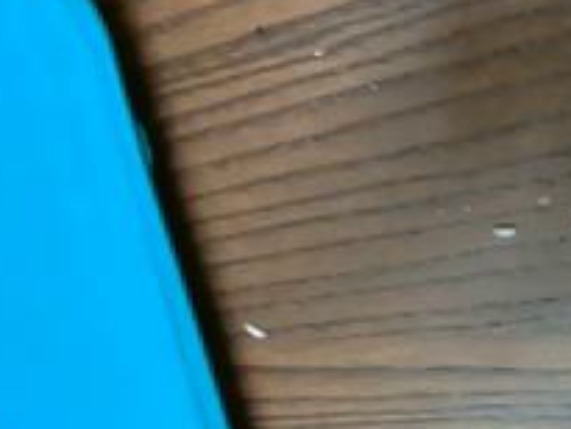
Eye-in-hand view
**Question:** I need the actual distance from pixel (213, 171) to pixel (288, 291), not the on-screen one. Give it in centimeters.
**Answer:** 4.0 cm

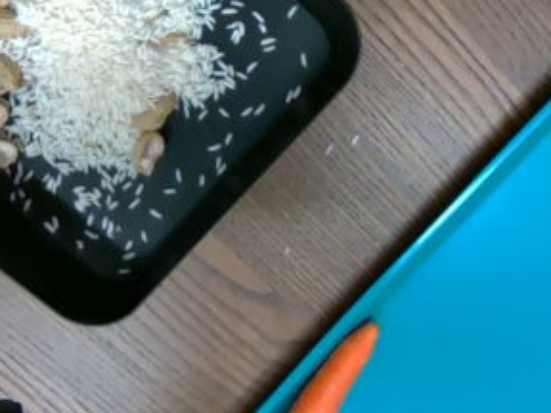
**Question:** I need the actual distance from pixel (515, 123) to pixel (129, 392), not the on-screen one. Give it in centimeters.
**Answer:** 24.9 cm

